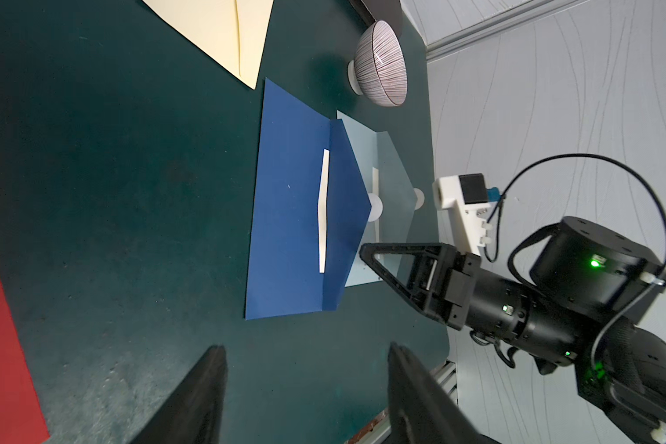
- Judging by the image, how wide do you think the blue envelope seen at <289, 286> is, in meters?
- About 0.124 m across.
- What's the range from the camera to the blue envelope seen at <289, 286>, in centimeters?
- 29.7 cm or so.
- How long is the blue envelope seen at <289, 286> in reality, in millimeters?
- 219 mm end to end.
